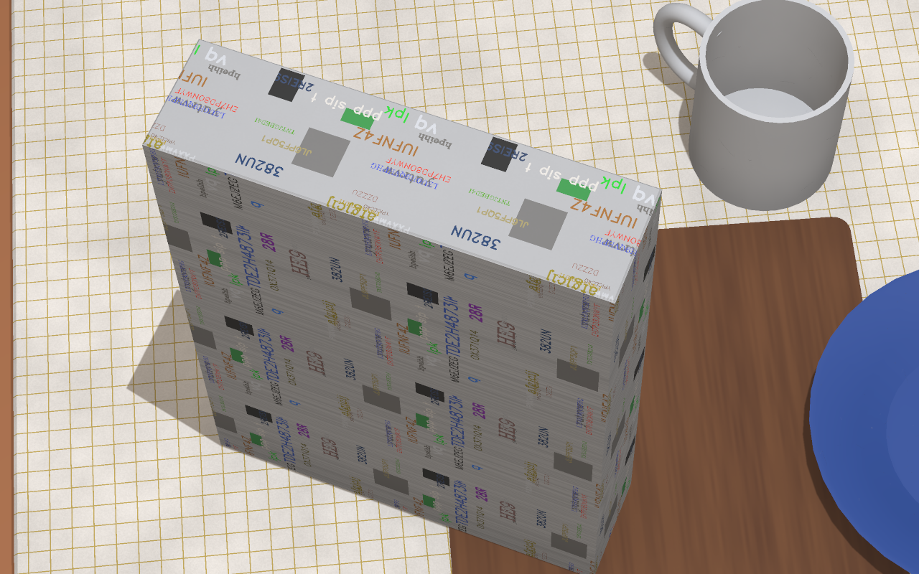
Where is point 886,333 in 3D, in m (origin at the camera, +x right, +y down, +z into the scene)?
(0.211, 0.023, 1.172)

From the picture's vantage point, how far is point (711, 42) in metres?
1.188

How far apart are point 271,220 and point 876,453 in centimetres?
36.7

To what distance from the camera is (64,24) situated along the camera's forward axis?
1.289m

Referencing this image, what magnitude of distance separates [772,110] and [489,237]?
1.286 ft

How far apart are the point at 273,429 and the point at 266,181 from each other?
238 mm

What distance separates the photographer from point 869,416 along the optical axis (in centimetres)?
115.7

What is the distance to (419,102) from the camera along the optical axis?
1260 mm

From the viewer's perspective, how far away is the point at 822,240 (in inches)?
47.79

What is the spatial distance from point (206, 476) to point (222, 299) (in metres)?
0.170

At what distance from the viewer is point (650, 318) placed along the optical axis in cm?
119.4

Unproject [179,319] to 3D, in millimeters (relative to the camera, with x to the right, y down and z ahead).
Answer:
(-142, 17, 1201)

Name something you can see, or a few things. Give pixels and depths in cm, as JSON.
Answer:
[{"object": "mug", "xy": [767, 80], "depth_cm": 124.9}]

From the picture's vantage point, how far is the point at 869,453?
114.7cm

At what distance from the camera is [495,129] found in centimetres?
125.1

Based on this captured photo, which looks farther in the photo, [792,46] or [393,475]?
[792,46]

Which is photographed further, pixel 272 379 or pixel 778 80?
pixel 778 80
